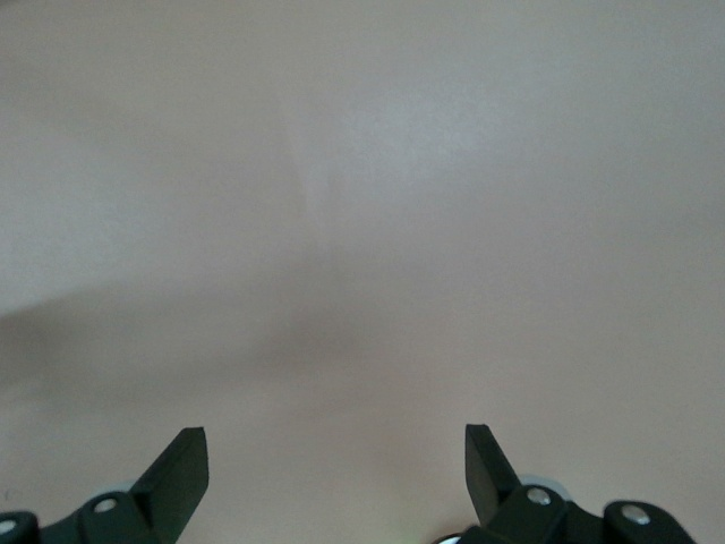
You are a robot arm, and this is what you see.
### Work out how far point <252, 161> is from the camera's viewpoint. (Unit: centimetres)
60.4 centimetres

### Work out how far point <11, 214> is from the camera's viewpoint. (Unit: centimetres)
62.1 centimetres

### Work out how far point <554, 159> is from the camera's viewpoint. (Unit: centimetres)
60.1 centimetres

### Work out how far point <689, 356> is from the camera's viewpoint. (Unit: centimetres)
65.5 centimetres

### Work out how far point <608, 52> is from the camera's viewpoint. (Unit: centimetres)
57.4 centimetres

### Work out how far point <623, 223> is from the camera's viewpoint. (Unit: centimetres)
61.7 centimetres

